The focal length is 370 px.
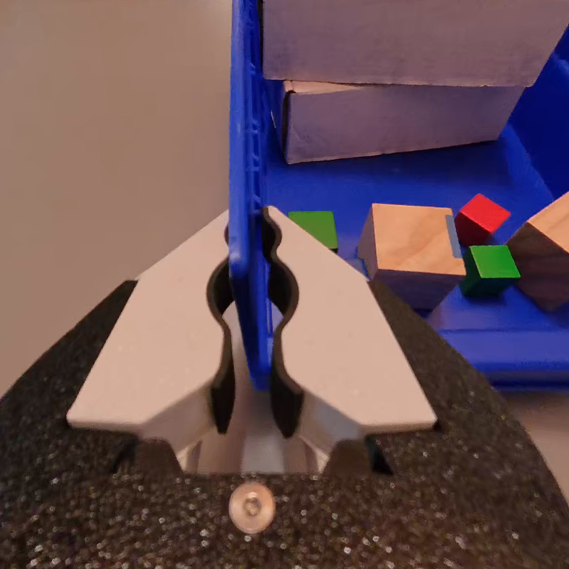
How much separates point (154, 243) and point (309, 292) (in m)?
0.161

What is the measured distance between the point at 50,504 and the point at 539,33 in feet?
0.874

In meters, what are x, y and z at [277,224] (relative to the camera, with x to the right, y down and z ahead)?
(-0.003, -0.020, 0.119)

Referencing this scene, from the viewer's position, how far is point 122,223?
0.764 ft

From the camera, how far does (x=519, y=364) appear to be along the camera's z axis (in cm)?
14.1

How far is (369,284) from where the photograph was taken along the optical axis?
0.322 feet

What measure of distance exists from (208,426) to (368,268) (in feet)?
0.456

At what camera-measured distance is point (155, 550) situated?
0.048 metres

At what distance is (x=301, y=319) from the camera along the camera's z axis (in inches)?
3.41

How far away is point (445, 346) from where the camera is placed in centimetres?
8.3

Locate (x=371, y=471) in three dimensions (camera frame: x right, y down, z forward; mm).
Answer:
(13, 29, 64)

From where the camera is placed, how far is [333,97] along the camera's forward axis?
21.4 cm

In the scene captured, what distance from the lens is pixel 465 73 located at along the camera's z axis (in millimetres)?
208

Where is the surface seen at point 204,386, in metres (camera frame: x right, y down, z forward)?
(-0.015, 0.018, 0.071)

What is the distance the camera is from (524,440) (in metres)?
0.068
